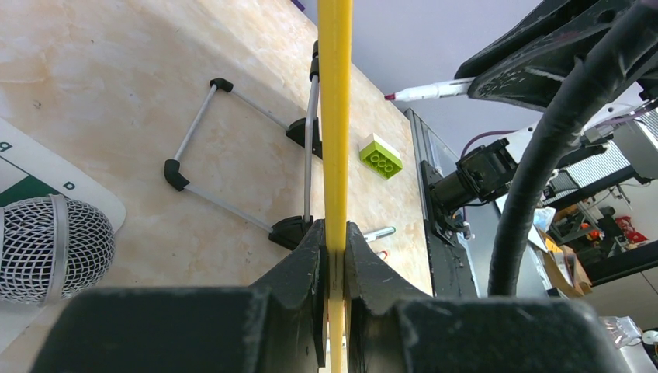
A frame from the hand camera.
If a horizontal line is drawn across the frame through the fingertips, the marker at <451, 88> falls above it.
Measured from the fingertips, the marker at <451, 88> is 12.9 cm away.
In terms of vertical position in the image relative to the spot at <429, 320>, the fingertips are further up.
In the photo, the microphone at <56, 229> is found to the left of the gripper.
